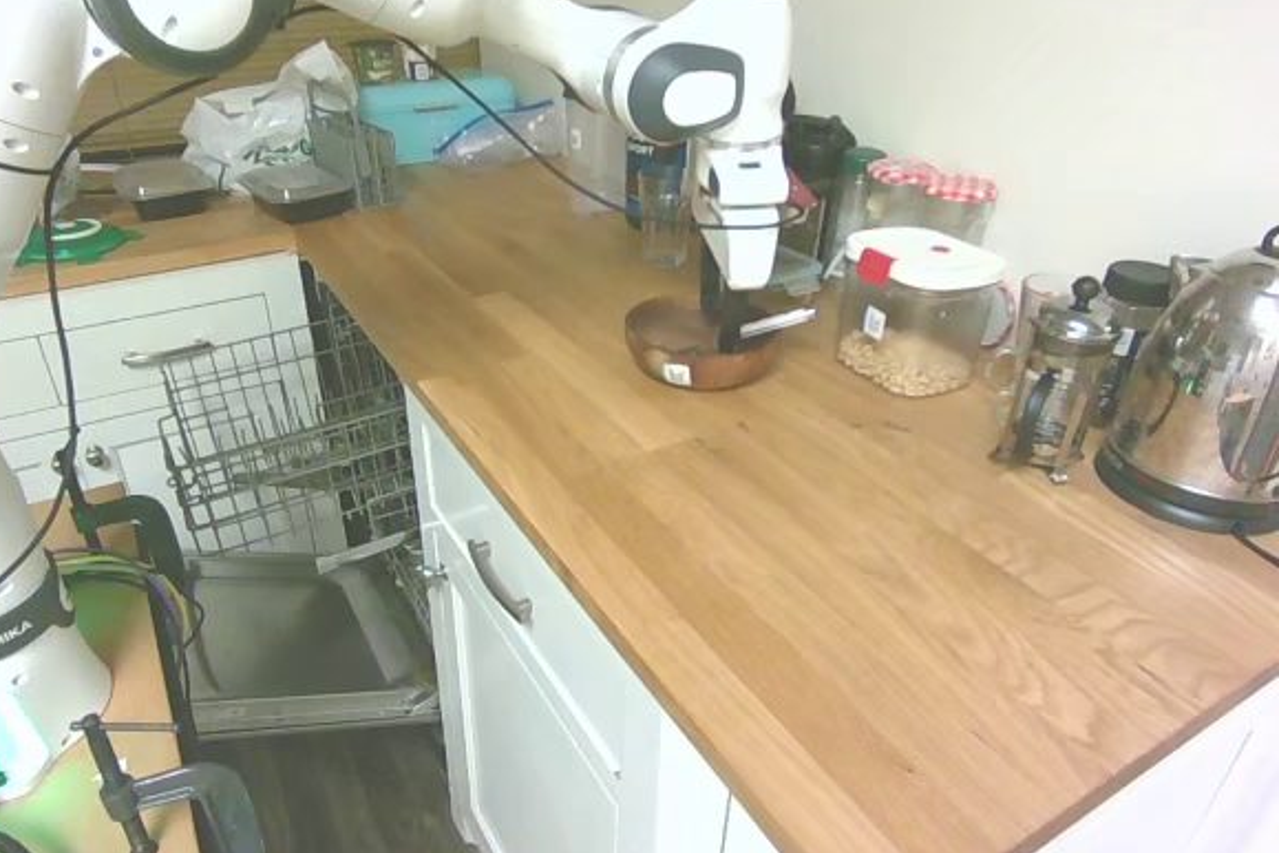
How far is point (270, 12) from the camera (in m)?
0.518
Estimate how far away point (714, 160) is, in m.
0.795
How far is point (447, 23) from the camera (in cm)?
61.9
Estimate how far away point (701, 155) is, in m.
0.809
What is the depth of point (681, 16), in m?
0.736
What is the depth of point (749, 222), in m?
0.779
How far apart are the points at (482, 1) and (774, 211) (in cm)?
31.9
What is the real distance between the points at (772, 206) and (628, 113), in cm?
16.0
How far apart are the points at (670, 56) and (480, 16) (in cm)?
16.7
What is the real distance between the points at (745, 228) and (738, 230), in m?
0.006
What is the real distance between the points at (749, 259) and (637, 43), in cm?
21.4
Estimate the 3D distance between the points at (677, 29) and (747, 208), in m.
0.167
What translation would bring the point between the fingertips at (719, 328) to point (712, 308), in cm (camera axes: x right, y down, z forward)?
-0.2, -2.5, 3.1
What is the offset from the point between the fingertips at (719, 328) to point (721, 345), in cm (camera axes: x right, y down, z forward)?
-0.5, 2.2, -4.3
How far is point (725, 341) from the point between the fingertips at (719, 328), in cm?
5.0
